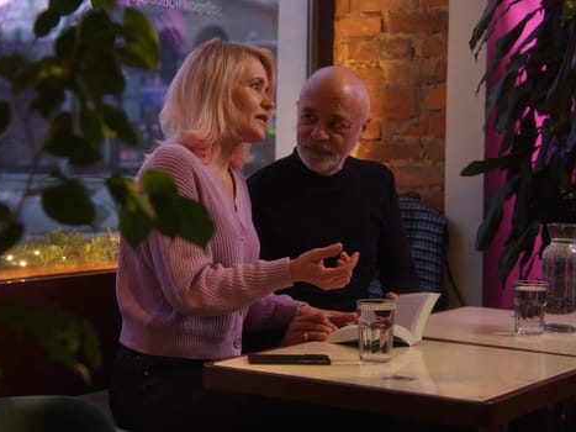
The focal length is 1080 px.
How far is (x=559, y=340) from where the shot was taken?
257 cm

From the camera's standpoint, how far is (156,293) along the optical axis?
8.63ft

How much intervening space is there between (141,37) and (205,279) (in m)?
1.89

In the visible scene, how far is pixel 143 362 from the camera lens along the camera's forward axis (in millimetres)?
2574

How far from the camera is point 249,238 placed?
2889mm

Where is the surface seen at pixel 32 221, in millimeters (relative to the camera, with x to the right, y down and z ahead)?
(-748, 16, 3144)

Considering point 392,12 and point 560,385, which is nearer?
point 560,385

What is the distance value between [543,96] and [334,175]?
2.93ft

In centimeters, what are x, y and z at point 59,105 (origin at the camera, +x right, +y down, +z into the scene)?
(-14, -7, 64)

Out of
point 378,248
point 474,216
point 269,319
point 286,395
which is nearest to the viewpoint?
point 286,395

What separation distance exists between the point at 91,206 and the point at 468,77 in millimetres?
3920

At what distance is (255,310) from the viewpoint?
2921mm

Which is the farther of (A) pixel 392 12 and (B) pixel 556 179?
(A) pixel 392 12

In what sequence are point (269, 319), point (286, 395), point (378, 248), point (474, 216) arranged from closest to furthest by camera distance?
1. point (286, 395)
2. point (269, 319)
3. point (378, 248)
4. point (474, 216)

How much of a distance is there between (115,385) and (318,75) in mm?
1283

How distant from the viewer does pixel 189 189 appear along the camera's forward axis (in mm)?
2616

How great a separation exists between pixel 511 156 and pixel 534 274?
2.27ft

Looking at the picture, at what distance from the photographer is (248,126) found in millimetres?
2891

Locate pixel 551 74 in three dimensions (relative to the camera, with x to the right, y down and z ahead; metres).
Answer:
(0.94, -0.50, 3.89)

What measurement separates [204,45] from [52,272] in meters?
0.87

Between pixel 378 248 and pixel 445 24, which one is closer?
pixel 378 248

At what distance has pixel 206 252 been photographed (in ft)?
8.63

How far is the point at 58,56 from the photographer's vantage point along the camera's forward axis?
666 mm
